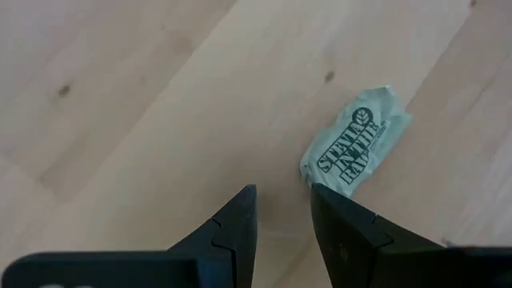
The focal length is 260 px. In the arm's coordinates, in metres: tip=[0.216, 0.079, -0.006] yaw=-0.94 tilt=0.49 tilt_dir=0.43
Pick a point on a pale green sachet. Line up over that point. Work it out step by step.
Pale green sachet: pixel (349, 149)
Going straight down, the gripper lands at: (281, 191)
Offset right in the picture ≈ 0.030 m
Offset up in the picture ≈ 0.019 m
Picture right, in the arm's axes = (cos(yaw), sin(yaw)) = (cos(-0.94), sin(-0.94)) = (0.590, -0.808)
Picture up, in the arm's axes = (-sin(yaw), cos(yaw)) = (0.808, 0.590)
Move = offset right × picture right + offset up × picture up = 0.030 × (0.590, -0.808) + 0.019 × (0.808, 0.590) = (0.033, -0.013) m
Goal = tip + move = (0.216, 0.079) + (0.033, -0.013) = (0.249, 0.066) m
Distance to move = √(0.033² + (-0.013)²) = 0.035 m
Lined up before moving (within 0.02 m)? 0.035 ≥ 0.02, so no
